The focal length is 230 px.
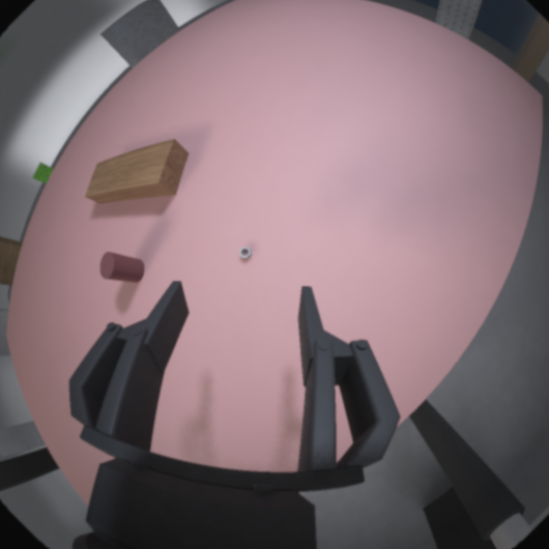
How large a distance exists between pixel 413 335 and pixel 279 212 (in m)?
0.162

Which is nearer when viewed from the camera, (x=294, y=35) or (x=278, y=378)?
(x=278, y=378)

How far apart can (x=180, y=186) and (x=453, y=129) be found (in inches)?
13.00

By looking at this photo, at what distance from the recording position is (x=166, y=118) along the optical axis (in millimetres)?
263

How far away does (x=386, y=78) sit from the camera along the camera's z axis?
0.189 metres

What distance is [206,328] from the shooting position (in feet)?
0.677

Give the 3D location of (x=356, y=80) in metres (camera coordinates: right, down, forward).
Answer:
(0.103, -0.246, 0.198)

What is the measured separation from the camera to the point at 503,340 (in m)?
0.733

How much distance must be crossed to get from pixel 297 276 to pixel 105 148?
43.8cm

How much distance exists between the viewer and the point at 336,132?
0.197m

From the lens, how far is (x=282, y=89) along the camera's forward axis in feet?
0.721

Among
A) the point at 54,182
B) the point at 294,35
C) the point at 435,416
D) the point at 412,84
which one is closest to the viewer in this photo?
the point at 412,84

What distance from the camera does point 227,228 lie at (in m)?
0.212

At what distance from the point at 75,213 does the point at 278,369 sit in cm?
44.3

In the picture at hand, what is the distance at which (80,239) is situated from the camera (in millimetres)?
282

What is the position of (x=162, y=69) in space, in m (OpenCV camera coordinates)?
(-0.252, -0.444, 0.305)

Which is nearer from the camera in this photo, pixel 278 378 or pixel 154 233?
pixel 278 378
